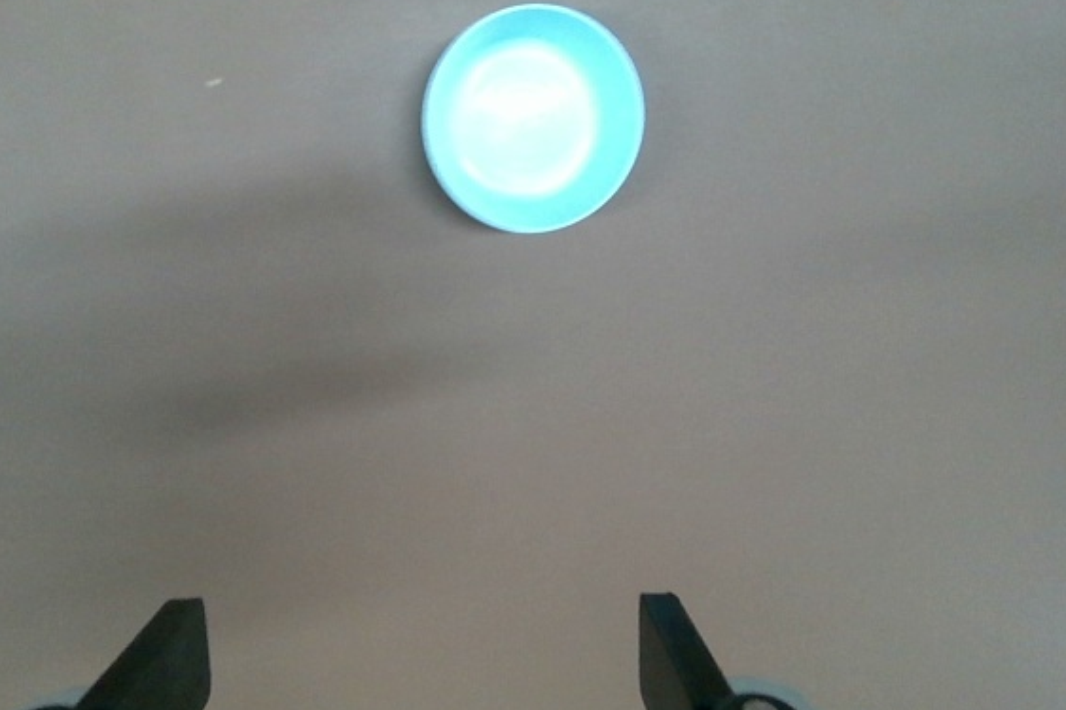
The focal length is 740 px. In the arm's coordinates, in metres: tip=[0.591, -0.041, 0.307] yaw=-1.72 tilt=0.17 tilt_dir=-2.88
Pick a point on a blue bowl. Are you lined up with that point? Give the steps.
Blue bowl: pixel (533, 112)
Where the gripper would land: (415, 307)
Offset right in the image ≈ 0.072 m
Offset up in the image ≈ 0.115 m
Image right, in the arm's axes = (cos(yaw), sin(yaw)) = (cos(-1.72), sin(-1.72)) = (-0.149, -0.989)
Image up, in the arm's axes = (-sin(yaw), cos(yaw)) = (0.989, -0.149)
Move = offset right × image right + offset up × image up = 0.072 × (-0.149, -0.989) + 0.115 × (0.989, -0.149) = (0.103, -0.088) m
New position = tip + move = (0.591, -0.041) + (0.103, -0.088) = (0.694, -0.129) m
Length of the move = √(0.103² + (-0.088)²) = 0.135 m
Lined up (within 0.02 m)? 0.135 ≥ 0.02, so no
